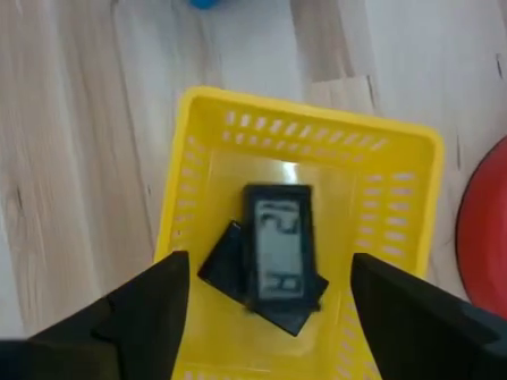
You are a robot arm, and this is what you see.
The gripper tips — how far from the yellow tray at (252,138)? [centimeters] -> It's 9.3 centimeters.
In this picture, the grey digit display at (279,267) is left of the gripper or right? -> The answer is right.
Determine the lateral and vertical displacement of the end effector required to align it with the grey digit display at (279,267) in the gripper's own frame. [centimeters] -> You'd move 1.0 centimeters to the right and 3.4 centimeters down.
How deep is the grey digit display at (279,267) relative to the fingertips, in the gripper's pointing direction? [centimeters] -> The grey digit display at (279,267): 6.0 centimeters.
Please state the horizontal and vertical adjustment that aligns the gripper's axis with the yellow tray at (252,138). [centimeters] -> Aligning the claw with the yellow tray at (252,138) in the gripper frame takes 0.3 centimeters to the left and 2.2 centimeters up.
